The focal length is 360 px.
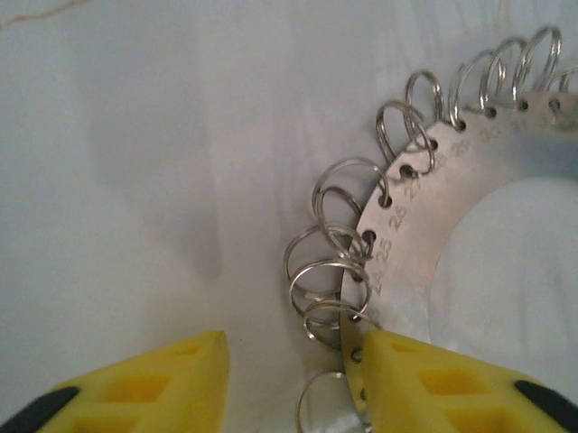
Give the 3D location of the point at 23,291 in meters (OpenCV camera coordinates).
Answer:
(-0.071, 0.020, 0.093)

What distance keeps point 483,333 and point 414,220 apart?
43 mm

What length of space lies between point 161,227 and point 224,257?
0.02 meters

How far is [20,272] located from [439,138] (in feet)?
0.42

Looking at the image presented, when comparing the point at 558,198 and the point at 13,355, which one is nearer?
the point at 13,355

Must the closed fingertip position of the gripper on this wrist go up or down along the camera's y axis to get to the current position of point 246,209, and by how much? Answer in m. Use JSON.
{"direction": "up", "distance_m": 0.037}

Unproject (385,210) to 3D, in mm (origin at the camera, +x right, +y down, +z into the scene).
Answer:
(29, -2, 109)

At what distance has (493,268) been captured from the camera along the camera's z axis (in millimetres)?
114

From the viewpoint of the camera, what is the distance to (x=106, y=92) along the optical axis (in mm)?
98

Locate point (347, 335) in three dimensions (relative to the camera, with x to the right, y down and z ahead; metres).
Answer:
(0.017, 0.034, 0.102)

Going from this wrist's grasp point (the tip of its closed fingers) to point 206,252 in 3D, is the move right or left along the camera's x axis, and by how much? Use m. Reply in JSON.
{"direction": "left", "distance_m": 0.025}

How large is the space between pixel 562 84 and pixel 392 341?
4.25 inches

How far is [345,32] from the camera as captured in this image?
10.9 centimetres

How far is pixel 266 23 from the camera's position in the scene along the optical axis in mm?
105

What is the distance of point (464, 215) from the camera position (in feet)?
0.37

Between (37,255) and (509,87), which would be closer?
(37,255)

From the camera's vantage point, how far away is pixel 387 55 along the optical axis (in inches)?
4.35

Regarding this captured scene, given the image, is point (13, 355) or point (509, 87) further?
point (509, 87)

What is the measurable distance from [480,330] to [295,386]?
61 mm

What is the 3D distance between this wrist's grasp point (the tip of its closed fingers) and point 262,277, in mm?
22

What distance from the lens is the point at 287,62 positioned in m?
0.11

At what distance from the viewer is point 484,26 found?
11.6 centimetres

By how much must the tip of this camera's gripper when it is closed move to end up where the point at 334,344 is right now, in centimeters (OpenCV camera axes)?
(1.2, 0.3, 1.1)

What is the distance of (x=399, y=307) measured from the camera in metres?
0.11

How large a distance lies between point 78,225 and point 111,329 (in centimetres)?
3.0
